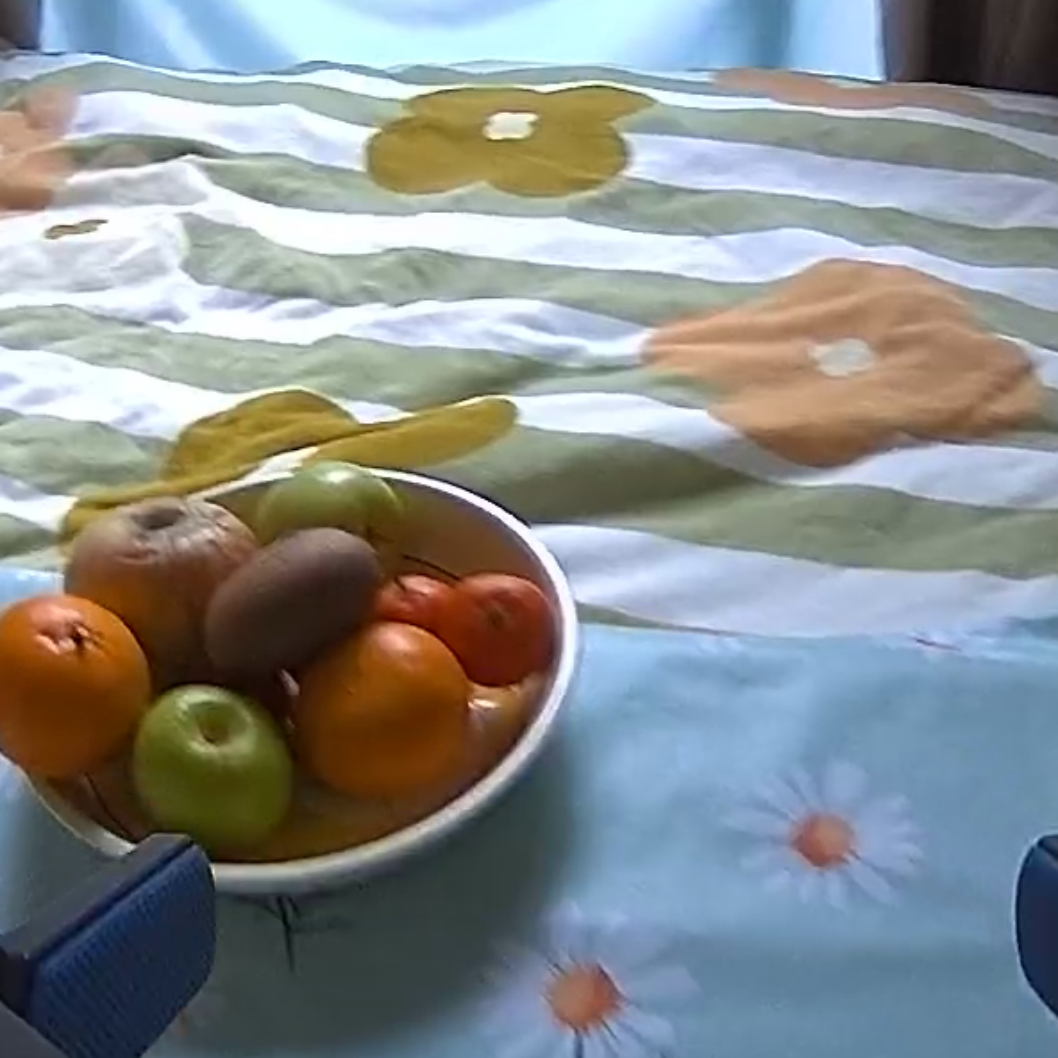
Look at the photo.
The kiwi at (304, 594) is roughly 3.9 centimeters across.
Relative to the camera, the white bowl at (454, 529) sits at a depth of 51.5 centimeters.
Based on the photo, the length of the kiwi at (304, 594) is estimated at 6.6 centimeters.
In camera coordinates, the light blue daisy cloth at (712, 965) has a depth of 39.5 centimeters.
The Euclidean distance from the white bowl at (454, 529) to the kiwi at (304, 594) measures 9.8 centimeters.
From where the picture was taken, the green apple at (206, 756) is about 39.6 centimeters away.
